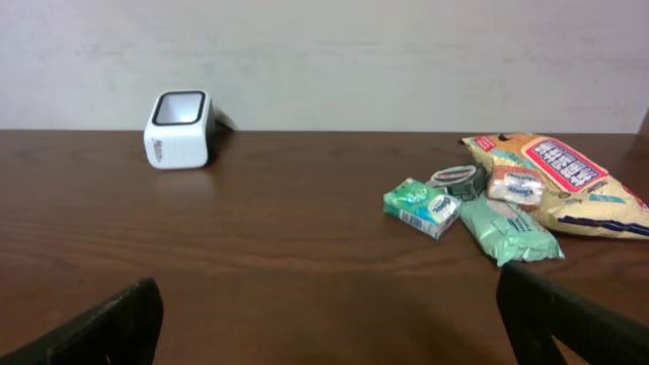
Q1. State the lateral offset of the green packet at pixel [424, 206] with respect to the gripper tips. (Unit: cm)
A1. right: 11.3

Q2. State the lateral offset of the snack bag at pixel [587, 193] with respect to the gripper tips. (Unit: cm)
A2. right: 28.6

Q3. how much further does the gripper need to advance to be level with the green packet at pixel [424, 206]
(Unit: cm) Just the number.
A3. 25.2

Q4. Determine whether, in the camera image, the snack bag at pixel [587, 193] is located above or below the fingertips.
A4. above

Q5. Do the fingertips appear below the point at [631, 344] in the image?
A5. no

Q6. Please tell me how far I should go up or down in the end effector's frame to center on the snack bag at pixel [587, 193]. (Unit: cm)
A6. down: 8.7

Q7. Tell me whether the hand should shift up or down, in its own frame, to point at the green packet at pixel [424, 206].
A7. down

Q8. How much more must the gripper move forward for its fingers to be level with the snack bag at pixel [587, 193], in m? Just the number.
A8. 0.246

